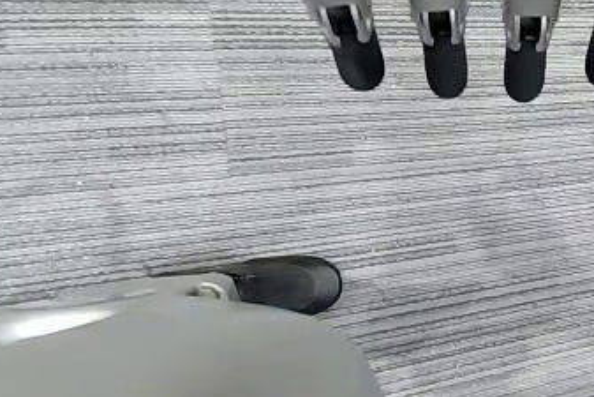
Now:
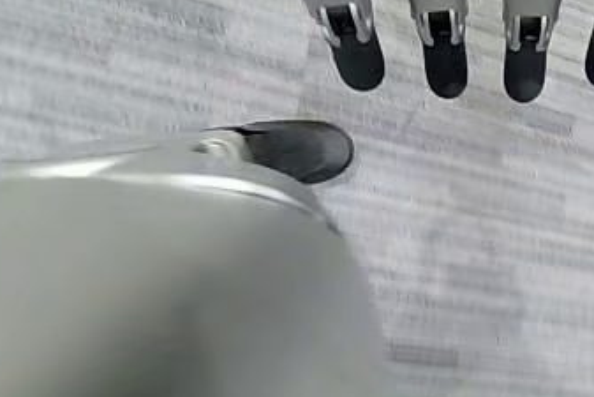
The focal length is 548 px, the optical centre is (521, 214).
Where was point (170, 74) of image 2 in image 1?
[73, 42]
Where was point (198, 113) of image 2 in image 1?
[117, 76]
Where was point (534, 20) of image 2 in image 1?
on the gripper
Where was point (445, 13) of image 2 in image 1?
on the gripper
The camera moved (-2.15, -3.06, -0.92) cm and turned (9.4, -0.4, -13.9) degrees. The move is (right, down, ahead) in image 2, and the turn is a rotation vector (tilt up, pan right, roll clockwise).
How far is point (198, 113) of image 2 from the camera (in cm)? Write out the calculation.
Match in image 1: (117, 76)
Lens distortion: small
With the camera's turn undone = (117, 76) rotated by (-9.4, 0.4, 13.9) degrees = (171, 81)
Disparity in y = 81 - 113 = -32 px
Pixels from centre = 81 - 214 = -133 px
Depth = (focal length × move down - pixels from centre × move ahead) / disparity = (548 × (-3.06) - (-133) × (-0.92)) / (-32) = (-1676.88 - 122.36) / (-32) = -1799.24 / (-32) = 56.2 cm
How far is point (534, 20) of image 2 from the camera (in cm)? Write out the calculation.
Match in image 1: it moves with the camera, so can't triangulate
Estimated depth ≈ 14.8 cm
